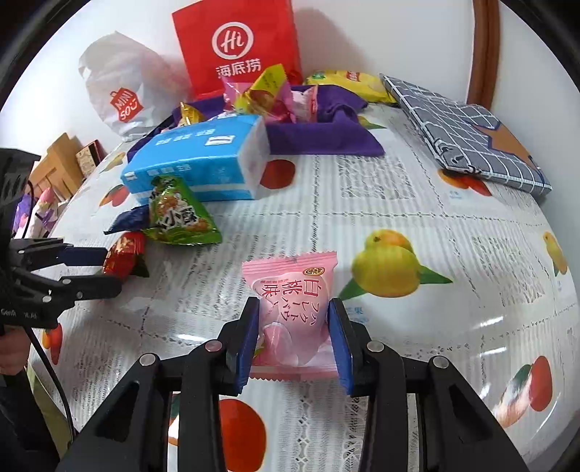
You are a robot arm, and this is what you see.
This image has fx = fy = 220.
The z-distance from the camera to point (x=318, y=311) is 10.3 cm.
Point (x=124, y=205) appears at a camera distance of 24.0 cm.
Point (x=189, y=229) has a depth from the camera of 16.8 cm.
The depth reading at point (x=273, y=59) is 30.0 cm.
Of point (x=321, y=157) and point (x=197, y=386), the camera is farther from point (x=321, y=157).
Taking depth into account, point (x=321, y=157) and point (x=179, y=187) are 15.7 cm apart.
